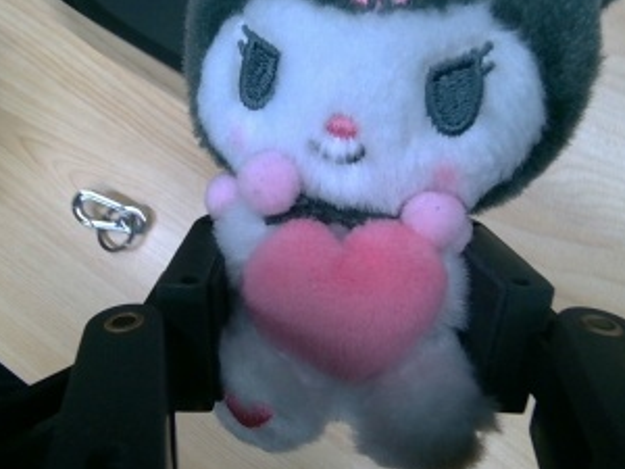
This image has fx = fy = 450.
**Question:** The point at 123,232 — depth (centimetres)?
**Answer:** 28.7

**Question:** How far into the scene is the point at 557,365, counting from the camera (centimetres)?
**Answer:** 6.4

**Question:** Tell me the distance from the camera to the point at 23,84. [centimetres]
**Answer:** 29.8

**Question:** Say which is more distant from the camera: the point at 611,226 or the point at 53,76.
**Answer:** point at 53,76

